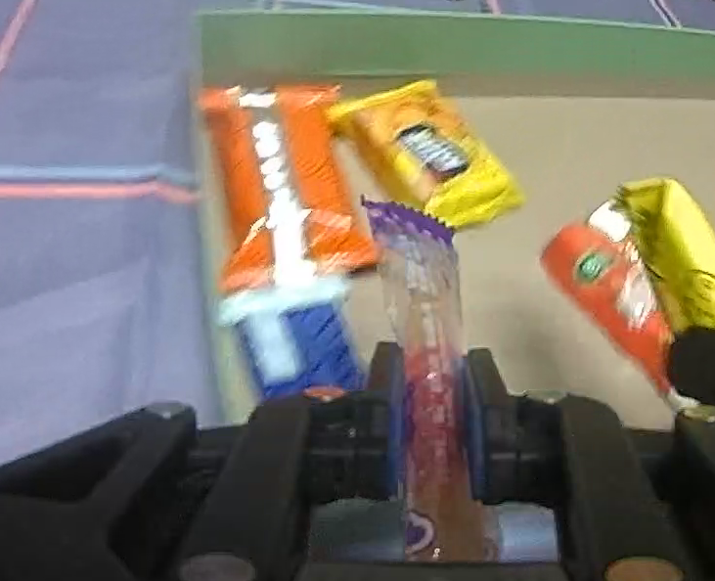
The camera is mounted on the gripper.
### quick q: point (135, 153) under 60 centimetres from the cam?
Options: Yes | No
Yes

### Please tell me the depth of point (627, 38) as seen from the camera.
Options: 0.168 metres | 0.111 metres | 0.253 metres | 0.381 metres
0.381 metres

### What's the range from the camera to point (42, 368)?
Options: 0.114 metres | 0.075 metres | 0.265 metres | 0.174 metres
0.265 metres

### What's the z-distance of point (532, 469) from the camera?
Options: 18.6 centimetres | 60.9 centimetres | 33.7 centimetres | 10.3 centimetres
10.3 centimetres

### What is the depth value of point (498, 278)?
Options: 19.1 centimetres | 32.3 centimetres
32.3 centimetres

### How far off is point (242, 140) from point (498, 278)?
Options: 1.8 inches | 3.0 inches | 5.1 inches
5.1 inches

